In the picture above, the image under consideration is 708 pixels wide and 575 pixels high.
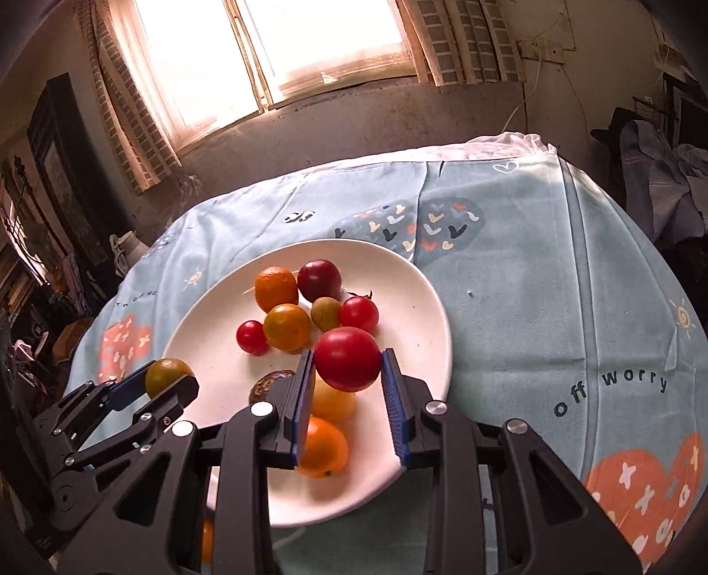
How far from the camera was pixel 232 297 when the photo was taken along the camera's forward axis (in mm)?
273

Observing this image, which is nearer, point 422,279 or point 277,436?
point 277,436

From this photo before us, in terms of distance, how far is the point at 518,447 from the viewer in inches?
2.13

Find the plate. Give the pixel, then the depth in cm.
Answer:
(416, 309), 20.2 cm

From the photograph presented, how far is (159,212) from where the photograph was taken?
1.137 metres

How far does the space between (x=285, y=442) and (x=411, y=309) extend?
15.7 cm

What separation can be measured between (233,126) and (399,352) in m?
1.065

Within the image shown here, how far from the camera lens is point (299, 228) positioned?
365 millimetres

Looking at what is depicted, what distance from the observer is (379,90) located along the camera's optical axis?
0.735 m

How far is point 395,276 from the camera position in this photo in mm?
224

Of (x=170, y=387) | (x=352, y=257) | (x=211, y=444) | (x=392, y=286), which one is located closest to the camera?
(x=211, y=444)

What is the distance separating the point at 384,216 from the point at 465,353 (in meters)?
0.173

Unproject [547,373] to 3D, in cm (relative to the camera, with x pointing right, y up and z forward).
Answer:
(12.7, -5.5, 13.6)

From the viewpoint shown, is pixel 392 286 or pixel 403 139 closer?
pixel 392 286

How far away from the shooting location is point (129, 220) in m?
1.185

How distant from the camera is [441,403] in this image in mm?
78

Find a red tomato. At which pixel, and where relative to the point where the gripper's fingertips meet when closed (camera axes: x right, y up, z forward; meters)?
[348,359], offset (-0.002, 0.007, -0.020)

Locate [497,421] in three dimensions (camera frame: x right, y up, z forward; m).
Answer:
(0.088, -0.080, 0.133)

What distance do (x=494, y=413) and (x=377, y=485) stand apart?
0.270ft
